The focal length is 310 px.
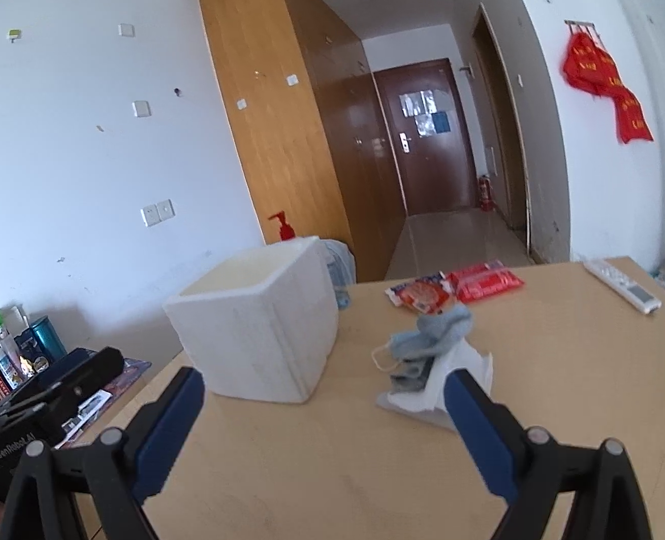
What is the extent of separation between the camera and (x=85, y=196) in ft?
2.90

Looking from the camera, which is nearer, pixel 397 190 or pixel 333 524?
pixel 333 524

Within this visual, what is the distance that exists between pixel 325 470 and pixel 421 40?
439.5cm

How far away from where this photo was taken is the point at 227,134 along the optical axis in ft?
5.64

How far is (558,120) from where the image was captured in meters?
1.11

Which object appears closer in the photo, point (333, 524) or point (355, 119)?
point (333, 524)

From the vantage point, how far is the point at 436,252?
2.71 metres

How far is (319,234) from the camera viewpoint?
188.2 cm

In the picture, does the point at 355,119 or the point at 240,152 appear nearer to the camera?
the point at 240,152

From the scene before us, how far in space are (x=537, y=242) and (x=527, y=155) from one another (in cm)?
64.4

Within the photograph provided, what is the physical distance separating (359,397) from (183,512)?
247 mm

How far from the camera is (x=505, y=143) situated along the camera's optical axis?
241.2cm

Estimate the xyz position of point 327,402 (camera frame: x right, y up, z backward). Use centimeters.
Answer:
(-0.5, -16.1, -35.3)

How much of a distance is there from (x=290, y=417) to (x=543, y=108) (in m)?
1.87

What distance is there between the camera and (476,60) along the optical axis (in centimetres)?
234.5

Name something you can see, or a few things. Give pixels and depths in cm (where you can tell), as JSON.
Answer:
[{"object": "white remote control", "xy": [623, 286]}, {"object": "red pump bottle", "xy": [285, 228], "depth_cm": 55.1}, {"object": "white foam box", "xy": [257, 332], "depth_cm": 32.4}, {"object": "blue face mask", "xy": [391, 349], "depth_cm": 38.6}, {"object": "wooden table", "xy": [374, 471], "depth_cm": 24.5}, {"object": "grey sock", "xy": [445, 329], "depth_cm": 32.5}]

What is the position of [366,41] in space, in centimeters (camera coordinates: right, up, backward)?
(46.5, 303.6, -328.8)

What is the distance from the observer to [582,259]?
130.5cm
